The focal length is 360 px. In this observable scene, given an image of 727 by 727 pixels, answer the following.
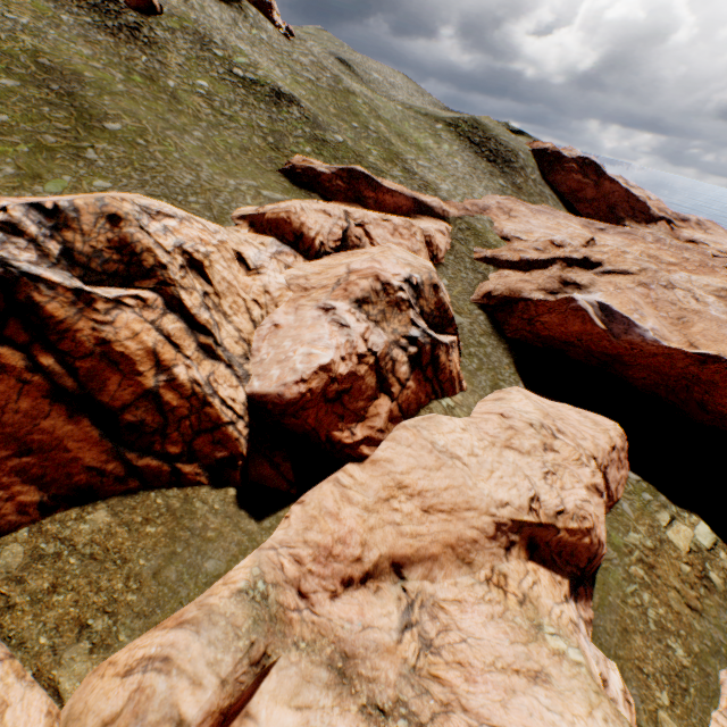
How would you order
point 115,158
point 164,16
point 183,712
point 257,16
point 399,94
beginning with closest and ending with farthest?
point 183,712
point 115,158
point 164,16
point 257,16
point 399,94

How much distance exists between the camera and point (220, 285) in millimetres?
18266

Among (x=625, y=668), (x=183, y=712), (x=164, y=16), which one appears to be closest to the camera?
(x=183, y=712)

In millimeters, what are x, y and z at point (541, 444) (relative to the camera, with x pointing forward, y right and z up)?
(20812, 10179, -4650)

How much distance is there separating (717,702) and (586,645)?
9506mm

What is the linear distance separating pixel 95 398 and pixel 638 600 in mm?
28108

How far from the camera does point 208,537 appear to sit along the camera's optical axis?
564 inches

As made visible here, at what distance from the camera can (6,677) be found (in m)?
10.2

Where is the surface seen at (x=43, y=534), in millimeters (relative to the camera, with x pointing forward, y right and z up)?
(12633, -11113, -5941)

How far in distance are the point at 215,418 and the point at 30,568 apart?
7340 millimetres

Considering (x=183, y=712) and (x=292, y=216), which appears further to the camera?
(x=292, y=216)

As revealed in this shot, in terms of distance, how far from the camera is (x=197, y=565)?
44.6ft

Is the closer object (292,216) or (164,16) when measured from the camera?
(292,216)

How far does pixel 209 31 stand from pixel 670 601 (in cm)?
6551

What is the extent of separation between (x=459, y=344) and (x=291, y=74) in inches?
1779

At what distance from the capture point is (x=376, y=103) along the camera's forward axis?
55.6m

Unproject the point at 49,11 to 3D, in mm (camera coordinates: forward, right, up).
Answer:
(33500, -28946, 32401)

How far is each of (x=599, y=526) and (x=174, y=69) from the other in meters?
51.6

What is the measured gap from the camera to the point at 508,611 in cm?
1470

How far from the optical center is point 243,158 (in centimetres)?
3309

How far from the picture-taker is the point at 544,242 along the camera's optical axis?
3959 centimetres

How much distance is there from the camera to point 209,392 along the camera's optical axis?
50.9 feet
